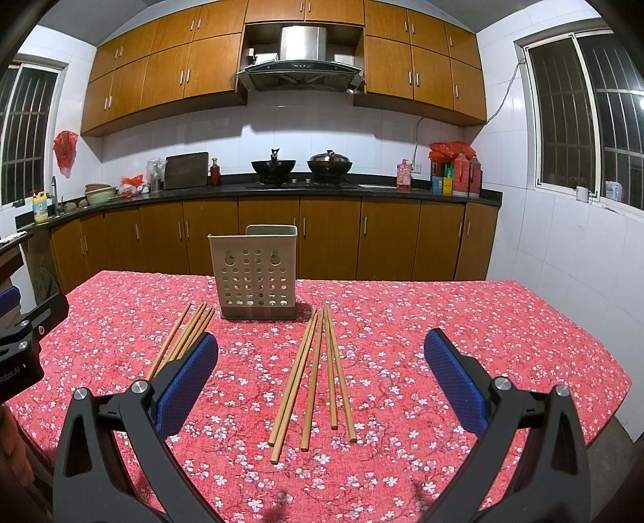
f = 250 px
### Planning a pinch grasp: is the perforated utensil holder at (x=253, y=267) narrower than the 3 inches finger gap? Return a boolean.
false

